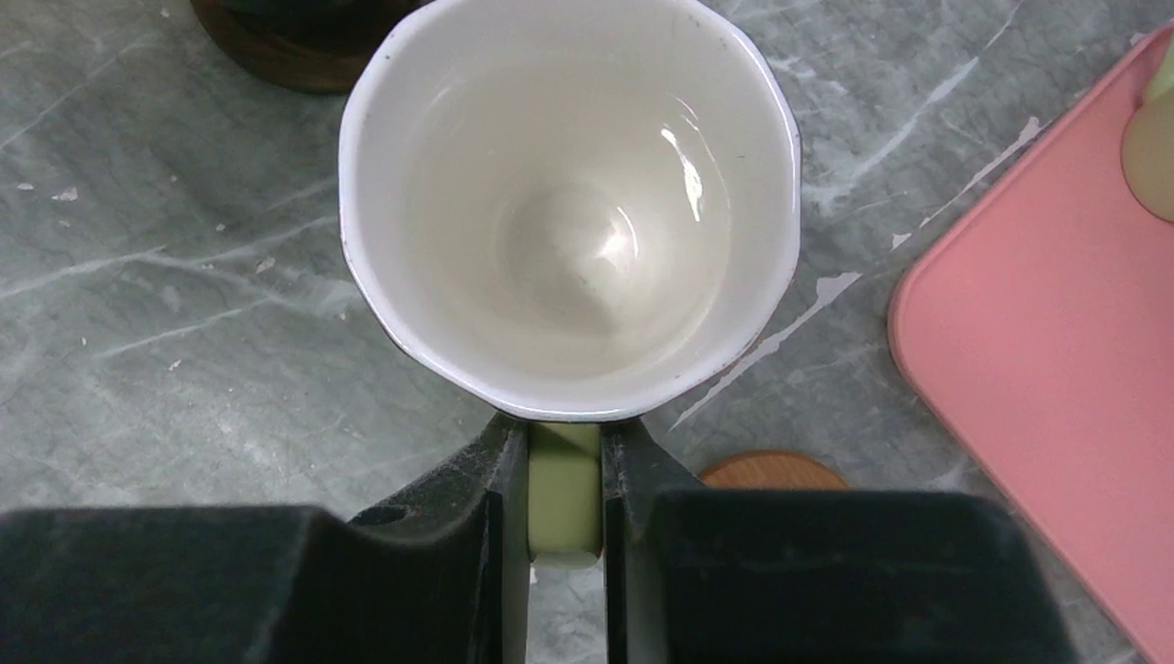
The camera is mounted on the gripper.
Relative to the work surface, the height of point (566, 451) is 104 millimeters.
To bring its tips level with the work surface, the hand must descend 76 millimeters.
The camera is 225 millimeters above the work surface.
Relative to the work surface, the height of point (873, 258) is 0 millimeters.
